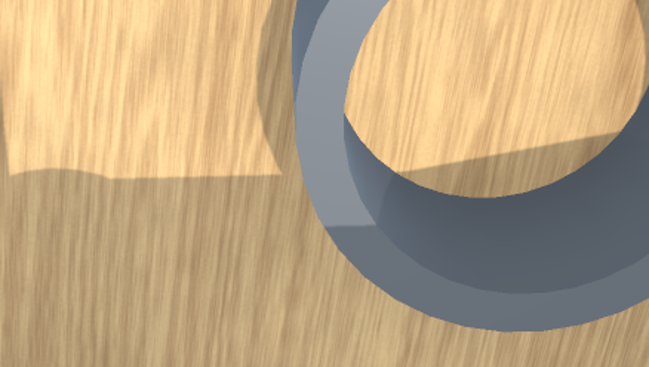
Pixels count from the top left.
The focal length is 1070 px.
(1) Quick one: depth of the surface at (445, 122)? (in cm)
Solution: 25.6cm
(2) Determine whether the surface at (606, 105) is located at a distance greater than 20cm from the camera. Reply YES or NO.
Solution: YES
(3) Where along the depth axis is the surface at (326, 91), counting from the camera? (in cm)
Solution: 20.1cm
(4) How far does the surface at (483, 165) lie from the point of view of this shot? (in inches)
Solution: 10.3in
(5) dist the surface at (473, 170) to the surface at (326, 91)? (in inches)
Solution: 2.8in
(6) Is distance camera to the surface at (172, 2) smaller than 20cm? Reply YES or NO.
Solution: NO
